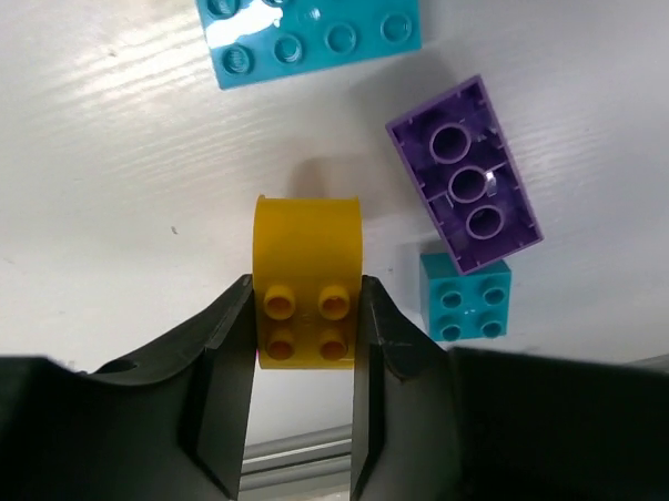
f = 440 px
**If the purple lego at (450,143) were pushed farther away from the gripper in the camera view, which side of the gripper would it end up on, right or left?**
right

**Which has less clearance from the photo's top edge, the purple lego at (450,143) or the yellow brick at (307,241)?**
the purple lego

**To nest the purple lego at (450,143) onto the yellow brick at (307,241), which horizontal direction must the purple lego at (450,143) move as the camera sees it: right or left?**
left

